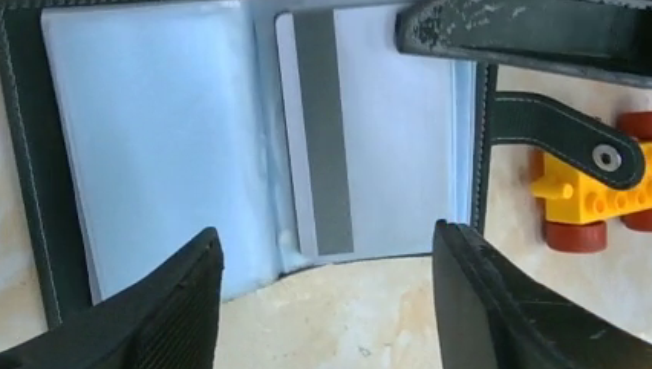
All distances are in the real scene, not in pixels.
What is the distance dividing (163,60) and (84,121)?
0.032m

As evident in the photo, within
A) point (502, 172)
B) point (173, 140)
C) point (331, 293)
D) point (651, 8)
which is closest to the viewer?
point (651, 8)

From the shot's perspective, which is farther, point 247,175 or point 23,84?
point 247,175

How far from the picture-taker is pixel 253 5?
0.724ft

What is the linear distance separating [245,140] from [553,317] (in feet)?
0.490

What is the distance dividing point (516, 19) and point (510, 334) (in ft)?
0.438

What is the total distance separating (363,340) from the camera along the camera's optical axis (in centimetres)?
26.4

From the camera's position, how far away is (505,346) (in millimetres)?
94

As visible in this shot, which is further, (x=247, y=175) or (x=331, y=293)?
(x=331, y=293)

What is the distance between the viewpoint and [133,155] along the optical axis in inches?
8.07

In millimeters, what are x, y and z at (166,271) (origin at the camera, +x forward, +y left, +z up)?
(115, 28, -15)

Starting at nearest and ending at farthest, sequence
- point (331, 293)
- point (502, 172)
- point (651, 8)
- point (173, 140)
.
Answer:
point (651, 8) < point (173, 140) < point (331, 293) < point (502, 172)

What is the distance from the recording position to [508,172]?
30.4cm

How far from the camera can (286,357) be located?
245 mm

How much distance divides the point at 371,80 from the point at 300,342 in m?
0.101

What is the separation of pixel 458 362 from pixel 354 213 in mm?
108

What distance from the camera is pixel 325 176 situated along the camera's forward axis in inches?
8.94

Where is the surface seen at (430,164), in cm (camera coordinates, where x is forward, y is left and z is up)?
(22.9, -3.6, 0.7)

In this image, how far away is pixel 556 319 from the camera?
0.093m

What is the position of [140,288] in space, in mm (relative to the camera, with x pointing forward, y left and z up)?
(107, 30, -17)

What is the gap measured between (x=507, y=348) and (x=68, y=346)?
0.059 metres

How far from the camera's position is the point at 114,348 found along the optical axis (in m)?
0.082

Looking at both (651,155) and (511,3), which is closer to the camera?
(511,3)
